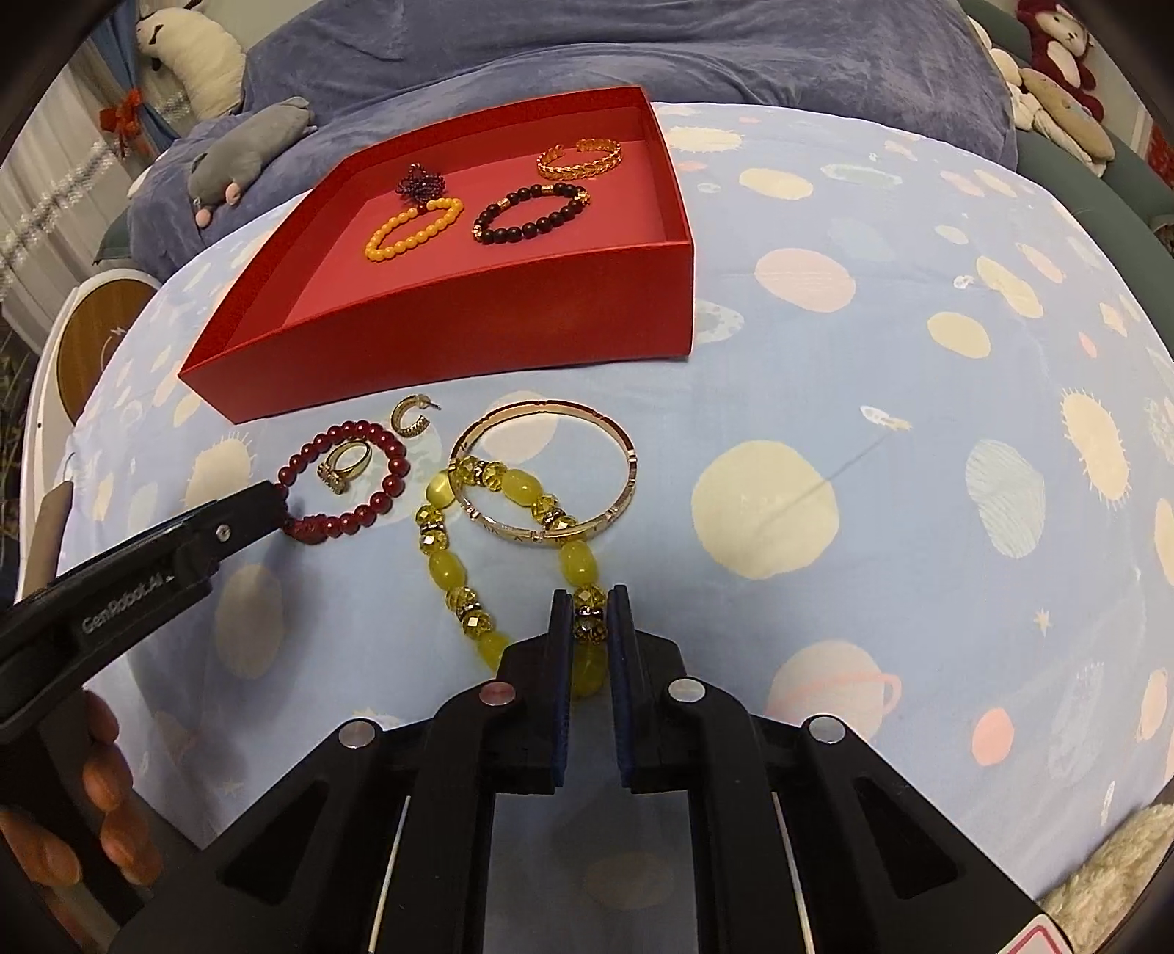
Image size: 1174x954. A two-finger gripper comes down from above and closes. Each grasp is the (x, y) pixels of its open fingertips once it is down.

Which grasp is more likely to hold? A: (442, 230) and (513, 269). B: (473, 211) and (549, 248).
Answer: B

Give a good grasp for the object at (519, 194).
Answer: [[497, 199], [579, 229]]

